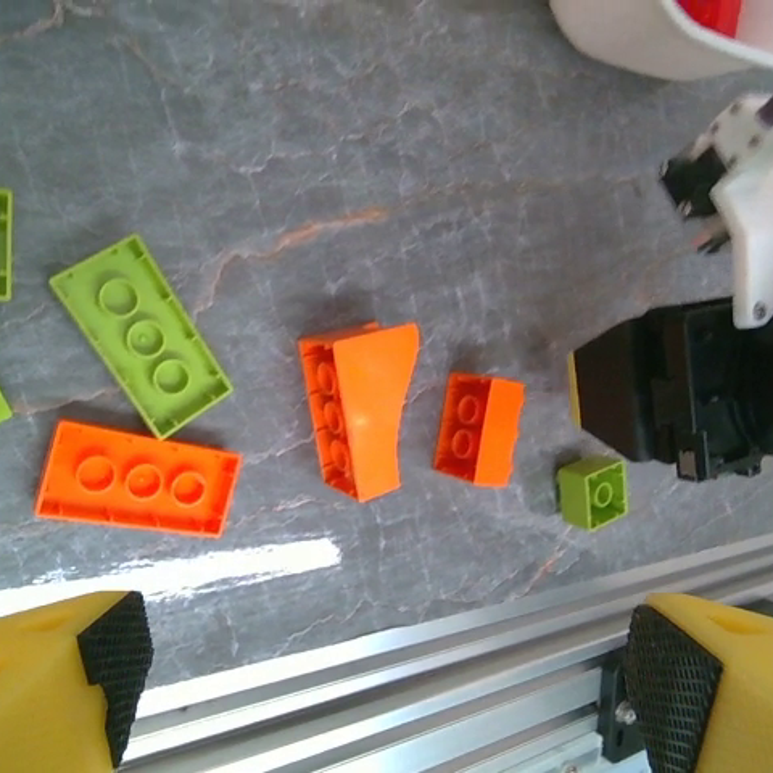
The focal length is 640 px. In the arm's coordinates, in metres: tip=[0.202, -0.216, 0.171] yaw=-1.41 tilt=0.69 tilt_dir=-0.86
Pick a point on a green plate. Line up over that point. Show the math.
Green plate: at (139, 334)
Where the gripper would land: (141, 450)
Offset right in the image ≈ 0.002 m
Offset up in the image ≈ 0.040 m
Image right, in the arm's axes = (cos(yaw), sin(yaw)) = (cos(-1.41), sin(-1.41)) = (0.160, -0.987)
Image up, in the arm's axes = (-sin(yaw), cos(yaw)) = (0.987, 0.160)
Move = offset right * image right + offset up * image up = 0.002 * (0.160, -0.987) + 0.040 * (0.987, 0.160) = (0.040, 0.004) m
New position = tip + move = (0.202, -0.216) + (0.040, 0.004) = (0.242, -0.212) m
Distance to move = sqrt(0.040^2 + 0.004^2) = 0.040 m
Lined up before moving (within 0.02 m)? 0.040 >= 0.02, so no
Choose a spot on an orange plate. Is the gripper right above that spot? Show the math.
Orange plate: at (134, 477)
Where the gripper would land: (141, 450)
Offset right in the image ≈ -0.002 m
Offset up in the image ≈ -0.010 m
Image right, in the arm's axes = (cos(yaw), sin(yaw)) = (cos(-1.41), sin(-1.41)) = (0.160, -0.987)
Image up, in the arm's axes = (-sin(yaw), cos(yaw)) = (0.987, 0.160)
Move = offset right * image right + offset up * image up = -0.002 * (0.160, -0.987) + (-0.010) * (0.987, 0.160) = (-0.010, 0.000) m
New position = tip + move = (0.202, -0.216) + (-0.010, 0.000) = (0.192, -0.216) m
Distance to move = sqrt((-0.010)^2 + 0.000^2) = 0.010 m
Lined up (within 0.02 m)? 0.010 < 0.02, so yes
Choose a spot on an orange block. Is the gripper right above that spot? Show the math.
Orange block: at (480, 425)
Where the gripper would land: (141, 450)
Offset right in the image ≈ 0.140 m
Offset up in the image ≈ -0.003 m
Image right, in the arm's axes = (cos(yaw), sin(yaw)) = (cos(-1.41), sin(-1.41)) = (0.160, -0.987)
Image up, in the arm's axes = (-sin(yaw), cos(yaw)) = (0.987, 0.160)
Move = offset right * image right + offset up * image up = 0.140 * (0.160, -0.987) + (-0.003) * (0.987, 0.160) = (0.019, -0.139) m
New position = tip + move = (0.202, -0.216) + (0.019, -0.139) = (0.221, -0.355) m
Distance to move = sqrt(0.019^2 + (-0.139)^2) = 0.140 m
Lined up (within 0.02 m)? 0.140 >= 0.02, so no
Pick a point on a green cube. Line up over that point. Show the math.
Green cube: at (593, 491)
Where the gripper would land: (141, 450)
Offset right in the image ≈ 0.226 m
Offset up in the image ≈ -0.050 m
Image right, in the arm's axes = (cos(yaw), sin(yaw)) = (cos(-1.41), sin(-1.41)) = (0.160, -0.987)
Image up, in the arm's axes = (-sin(yaw), cos(yaw)) = (0.987, 0.160)
Move = offset right * image right + offset up * image up = 0.226 * (0.160, -0.987) + (-0.050) * (0.987, 0.160) = (-0.013, -0.231) m
New position = tip + move = (0.202, -0.216) + (-0.013, -0.231) = (0.189, -0.447) m
Distance to move = sqrt((-0.013)^2 + (-0.231)^2) = 0.231 m
Lined up before moving (within 0.02 m)? 0.231 >= 0.02, so no
